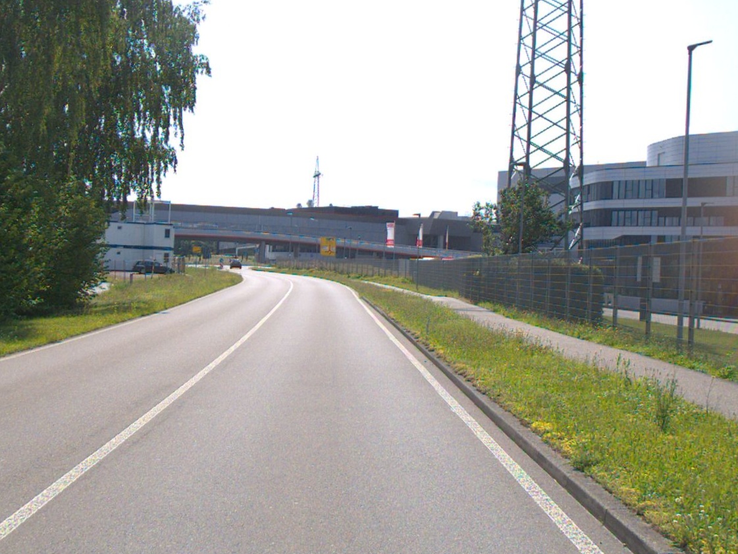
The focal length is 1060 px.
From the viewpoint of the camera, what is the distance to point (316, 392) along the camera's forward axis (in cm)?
1262

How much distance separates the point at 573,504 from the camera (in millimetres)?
6953

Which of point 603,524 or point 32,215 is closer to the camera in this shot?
point 603,524

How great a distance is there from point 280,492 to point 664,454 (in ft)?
8.54

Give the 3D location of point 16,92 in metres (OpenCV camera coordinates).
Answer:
(-9.72, -4.84, 28.87)

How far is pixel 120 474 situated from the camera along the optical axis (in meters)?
7.57

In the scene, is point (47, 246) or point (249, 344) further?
point (47, 246)

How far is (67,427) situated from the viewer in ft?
31.9

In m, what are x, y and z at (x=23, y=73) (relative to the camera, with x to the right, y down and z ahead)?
(-9.37, -5.26, 28.42)

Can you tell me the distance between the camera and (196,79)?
38.3m

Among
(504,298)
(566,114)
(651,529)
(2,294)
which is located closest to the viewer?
(651,529)

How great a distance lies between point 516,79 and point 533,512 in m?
57.4

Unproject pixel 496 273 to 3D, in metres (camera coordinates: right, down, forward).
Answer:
(4.89, -0.15, 41.11)

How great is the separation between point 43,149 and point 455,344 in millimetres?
16775

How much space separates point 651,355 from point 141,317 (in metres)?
15.0

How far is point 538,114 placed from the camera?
61.6 m

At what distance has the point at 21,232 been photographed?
23793 mm

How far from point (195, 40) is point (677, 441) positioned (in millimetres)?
32873

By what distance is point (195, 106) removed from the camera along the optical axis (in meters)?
39.0

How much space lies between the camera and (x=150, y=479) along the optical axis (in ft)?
24.2

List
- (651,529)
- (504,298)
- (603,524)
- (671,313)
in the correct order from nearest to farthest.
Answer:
(651,529) → (603,524) → (671,313) → (504,298)

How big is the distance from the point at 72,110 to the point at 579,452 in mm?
26082

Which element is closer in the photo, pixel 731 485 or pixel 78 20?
pixel 731 485
